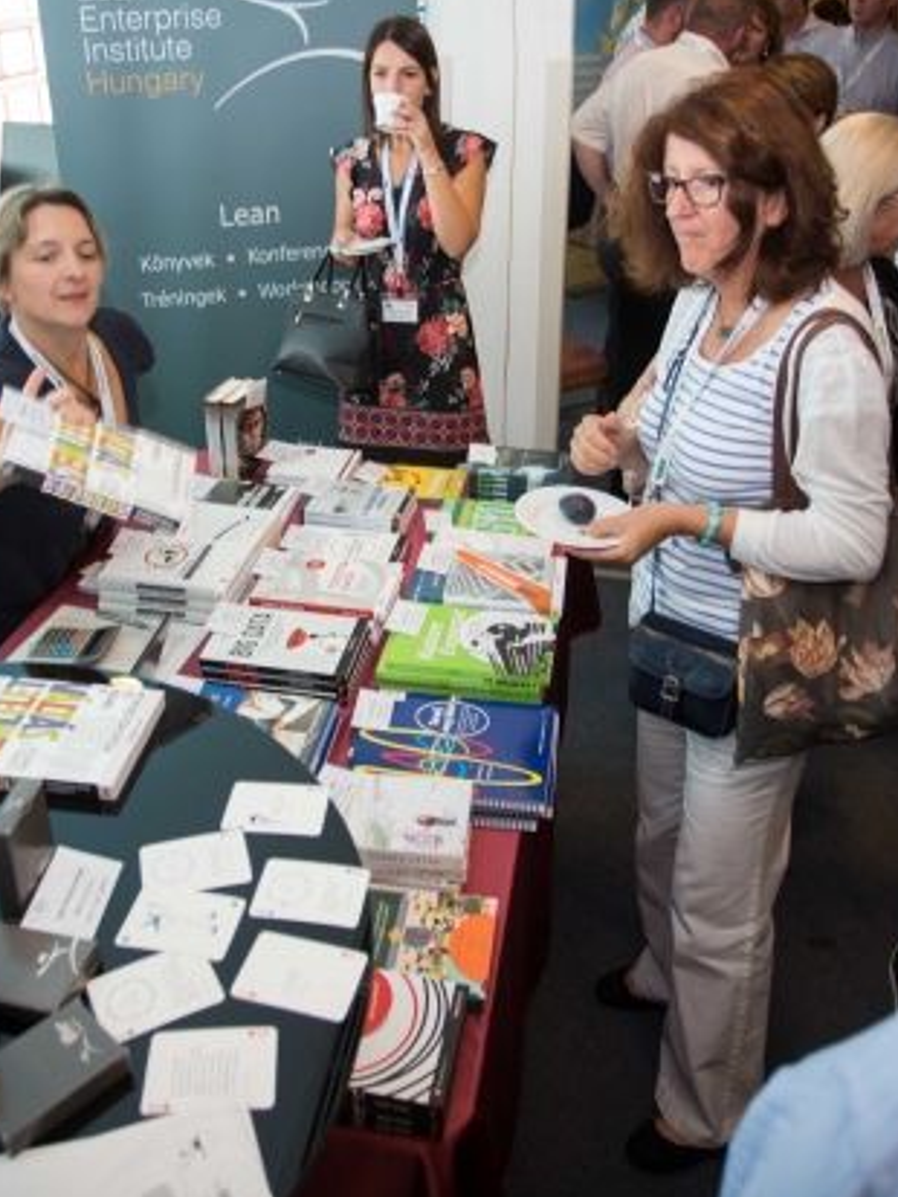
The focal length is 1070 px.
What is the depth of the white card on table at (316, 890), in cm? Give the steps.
Edges: (255, 887), (366, 899)
Real span ≈ 13.5 cm
Span in the image = sqrt((366 - 255)^2 + (899 - 887)^2) = 112 px
Distance from the camera = focal length * real span / span in the image = 1070 * 13.5 / 112 = 129.0 cm
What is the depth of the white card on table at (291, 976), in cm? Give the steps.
Edges: (242, 963), (358, 991)
Real span ≈ 13.2 cm
Span in the image = sqrt((358 - 242)^2 + (991 - 963)^2) = 119 px
Distance from the camera = focal length * real span / span in the image = 1070 * 13.2 / 119 = 118.7 cm
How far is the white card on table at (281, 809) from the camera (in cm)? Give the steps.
Edges: (225, 806), (327, 812)
Real span ≈ 13.6 cm
Span in the image = sqrt((327 - 225)^2 + (812 - 806)^2) = 102 px
Distance from the camera = focal length * real span / span in the image = 1070 * 13.6 / 102 = 142.7 cm
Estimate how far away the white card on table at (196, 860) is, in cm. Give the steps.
Edges: (139, 870), (249, 856)
Real span ≈ 13.8 cm
Span in the image = sqrt((249 - 139)^2 + (870 - 856)^2) = 111 px
Distance from the camera = focal length * real span / span in the image = 1070 * 13.8 / 111 = 133.0 cm
